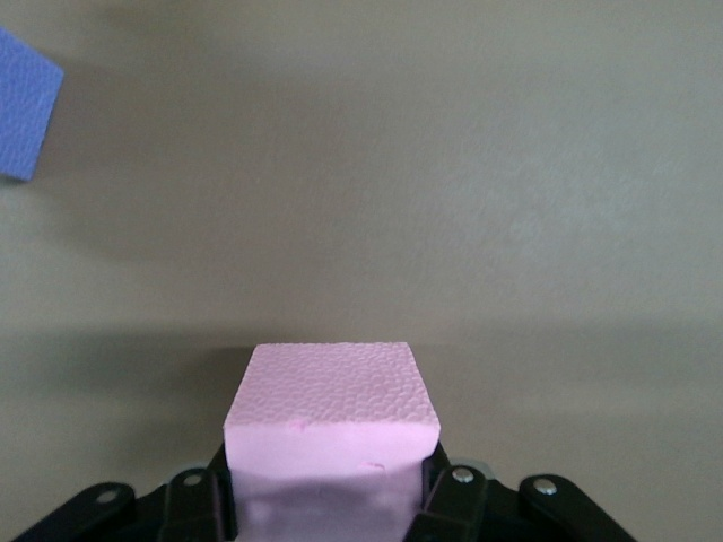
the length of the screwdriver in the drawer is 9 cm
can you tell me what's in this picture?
a black gripper is holding a pink foam-like block above a plain greyish-beige surface, with part of a blue object showing at the upper left.
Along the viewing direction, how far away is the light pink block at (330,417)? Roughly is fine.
Somewhere near 5 inches.
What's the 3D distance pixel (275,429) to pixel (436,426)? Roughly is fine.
I'd say 2 inches.
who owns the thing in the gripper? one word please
unknown
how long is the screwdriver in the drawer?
9 cm
